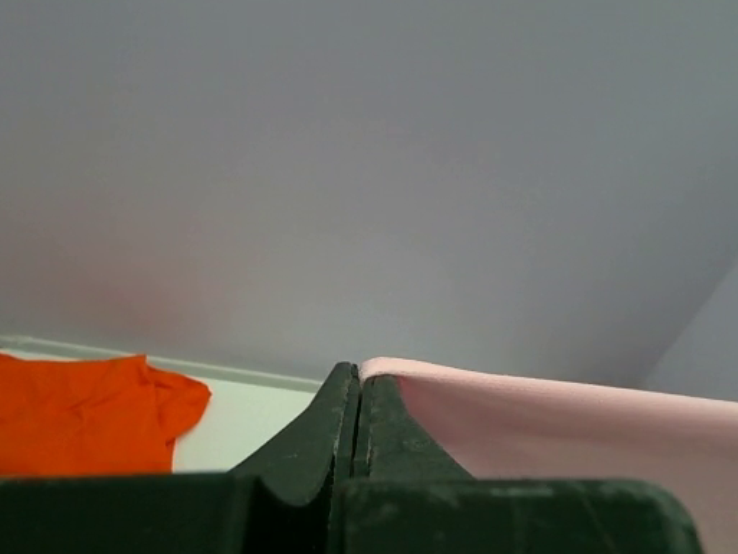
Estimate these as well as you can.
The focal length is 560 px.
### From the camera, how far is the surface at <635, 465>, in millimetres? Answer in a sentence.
The distance from the camera to the surface at <635, 465> is 178 millimetres.

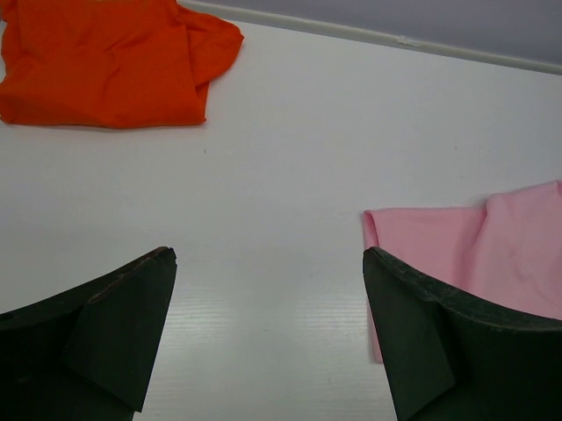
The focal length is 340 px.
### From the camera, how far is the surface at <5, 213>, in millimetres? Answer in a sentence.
The distance from the camera to the surface at <5, 213> is 356 millimetres.

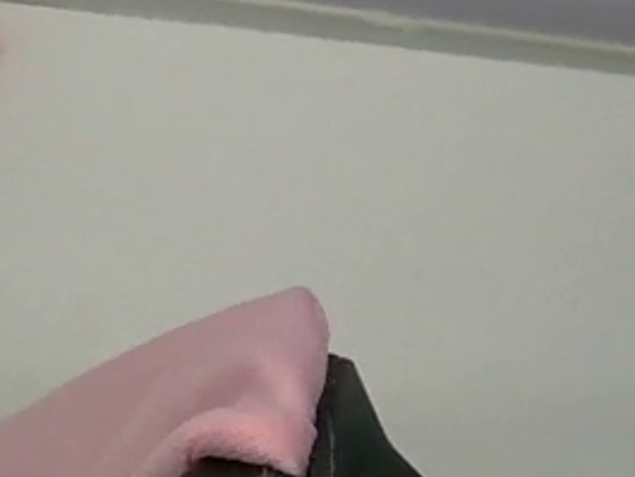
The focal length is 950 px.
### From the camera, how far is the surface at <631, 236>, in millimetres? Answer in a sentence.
The distance from the camera to the surface at <631, 236> is 625 millimetres.

